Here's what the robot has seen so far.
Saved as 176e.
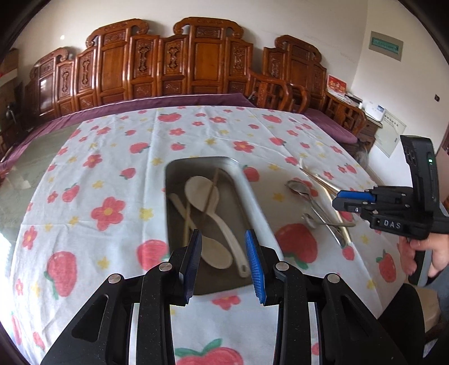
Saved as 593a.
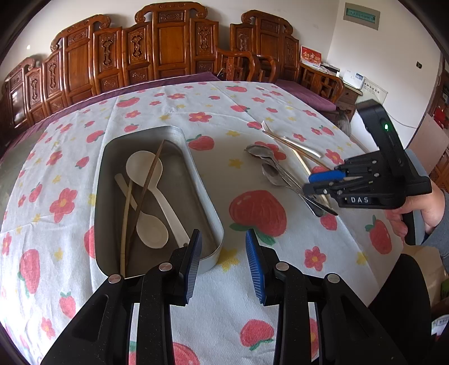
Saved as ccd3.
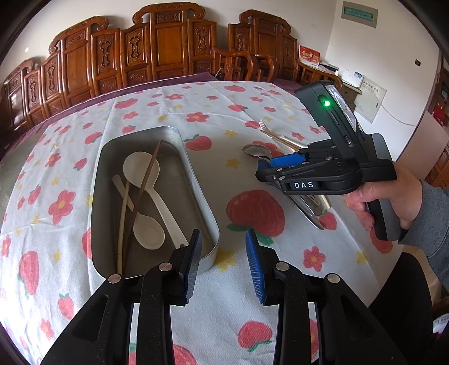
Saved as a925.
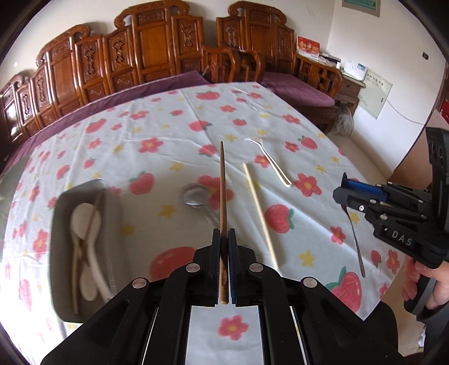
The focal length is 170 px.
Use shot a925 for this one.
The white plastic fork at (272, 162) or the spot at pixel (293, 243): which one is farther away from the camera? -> The white plastic fork at (272, 162)
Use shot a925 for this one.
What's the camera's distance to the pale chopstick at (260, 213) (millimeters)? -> 257 millimetres
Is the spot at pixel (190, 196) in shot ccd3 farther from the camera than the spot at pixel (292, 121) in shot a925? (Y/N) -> N
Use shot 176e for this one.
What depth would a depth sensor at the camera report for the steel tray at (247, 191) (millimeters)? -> 255 millimetres
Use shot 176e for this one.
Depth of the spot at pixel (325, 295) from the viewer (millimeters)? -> 56 millimetres
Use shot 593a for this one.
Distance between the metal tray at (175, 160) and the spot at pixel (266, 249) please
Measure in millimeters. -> 221 millimetres
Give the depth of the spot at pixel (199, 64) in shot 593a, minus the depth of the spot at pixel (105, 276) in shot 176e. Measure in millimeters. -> 824 millimetres
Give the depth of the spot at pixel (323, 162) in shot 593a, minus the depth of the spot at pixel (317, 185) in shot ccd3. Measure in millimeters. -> 173 millimetres
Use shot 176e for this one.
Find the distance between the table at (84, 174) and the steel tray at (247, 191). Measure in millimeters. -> 350 millimetres
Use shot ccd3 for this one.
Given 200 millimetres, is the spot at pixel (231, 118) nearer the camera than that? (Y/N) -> N
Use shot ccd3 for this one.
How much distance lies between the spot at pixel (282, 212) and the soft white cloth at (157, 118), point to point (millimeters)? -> 341 millimetres
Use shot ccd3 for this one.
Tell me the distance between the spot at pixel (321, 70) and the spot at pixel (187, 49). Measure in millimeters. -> 1283 millimetres
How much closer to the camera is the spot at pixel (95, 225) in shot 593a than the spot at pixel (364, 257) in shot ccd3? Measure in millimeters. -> 54 millimetres
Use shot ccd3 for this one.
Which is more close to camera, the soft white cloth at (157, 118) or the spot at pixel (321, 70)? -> The soft white cloth at (157, 118)
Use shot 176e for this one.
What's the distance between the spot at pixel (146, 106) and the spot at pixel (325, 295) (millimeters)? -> 1101 millimetres
